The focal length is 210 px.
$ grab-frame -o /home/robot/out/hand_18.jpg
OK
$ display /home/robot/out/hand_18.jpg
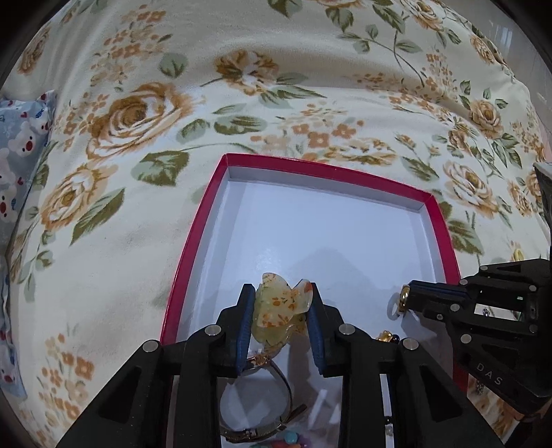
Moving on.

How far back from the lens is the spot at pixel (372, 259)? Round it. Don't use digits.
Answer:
eighteen centimetres
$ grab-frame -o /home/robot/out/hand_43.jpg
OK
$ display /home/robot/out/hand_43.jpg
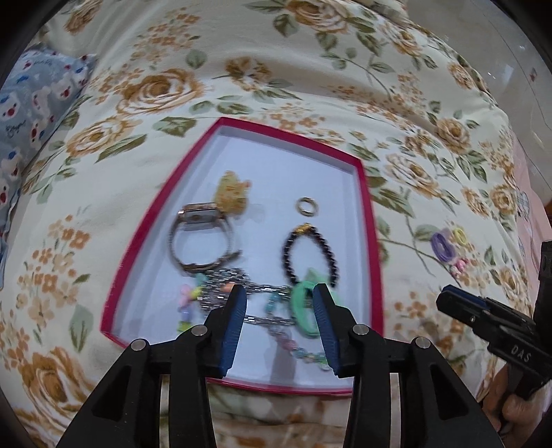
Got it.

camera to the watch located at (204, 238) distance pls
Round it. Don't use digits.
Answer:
twenty centimetres
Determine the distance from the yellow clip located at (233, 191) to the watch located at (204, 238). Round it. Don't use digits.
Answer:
six centimetres
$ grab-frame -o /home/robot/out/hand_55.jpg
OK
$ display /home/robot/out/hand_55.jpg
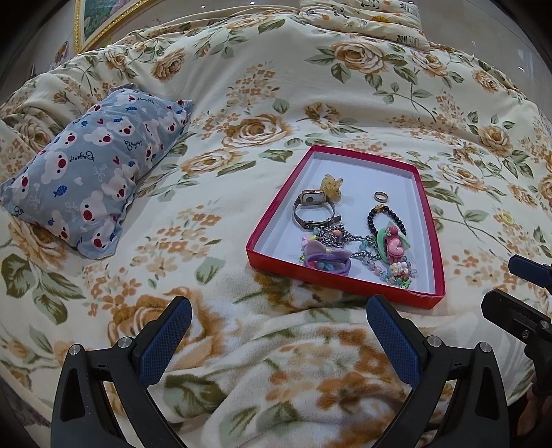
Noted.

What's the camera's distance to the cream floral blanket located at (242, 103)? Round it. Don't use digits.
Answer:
fifty-seven centimetres
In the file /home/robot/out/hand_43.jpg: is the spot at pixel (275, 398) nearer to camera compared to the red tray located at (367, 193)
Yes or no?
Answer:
yes
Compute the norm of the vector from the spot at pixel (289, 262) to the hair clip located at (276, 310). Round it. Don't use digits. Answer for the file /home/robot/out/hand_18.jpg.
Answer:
six centimetres
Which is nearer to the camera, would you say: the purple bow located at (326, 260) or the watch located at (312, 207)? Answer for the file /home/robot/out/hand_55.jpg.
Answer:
the purple bow
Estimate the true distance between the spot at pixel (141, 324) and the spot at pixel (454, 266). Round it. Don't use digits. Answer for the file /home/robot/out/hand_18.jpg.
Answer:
twenty-nine centimetres
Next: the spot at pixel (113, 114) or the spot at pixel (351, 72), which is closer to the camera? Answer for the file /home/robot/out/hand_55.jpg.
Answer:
the spot at pixel (113, 114)
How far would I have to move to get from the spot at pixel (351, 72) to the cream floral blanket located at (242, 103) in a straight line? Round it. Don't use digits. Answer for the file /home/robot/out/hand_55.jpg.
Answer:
thirty-six centimetres
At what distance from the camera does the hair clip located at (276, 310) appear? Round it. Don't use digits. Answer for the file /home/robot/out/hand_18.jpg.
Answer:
twelve centimetres
